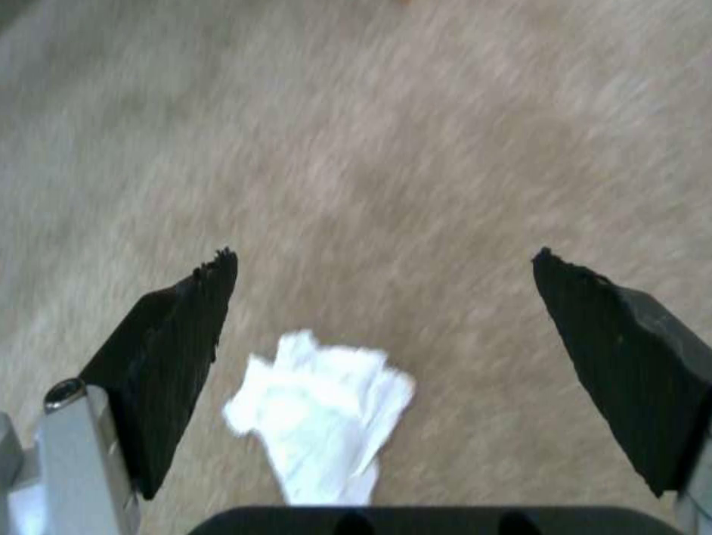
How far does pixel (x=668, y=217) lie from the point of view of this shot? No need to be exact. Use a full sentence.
Along the camera's viewing axis, pixel (x=668, y=217) is 26 centimetres out.
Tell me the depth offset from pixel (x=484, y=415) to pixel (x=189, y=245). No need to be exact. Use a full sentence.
Pixel (x=189, y=245) sits deeper in the scene than pixel (x=484, y=415), by 8 centimetres.
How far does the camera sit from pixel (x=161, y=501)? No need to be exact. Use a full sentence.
The distance from the camera to pixel (x=161, y=501) comes out to 25 centimetres.
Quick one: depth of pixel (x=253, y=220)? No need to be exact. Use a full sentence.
From the viewpoint of this photo, pixel (x=253, y=220) is 31 centimetres away.
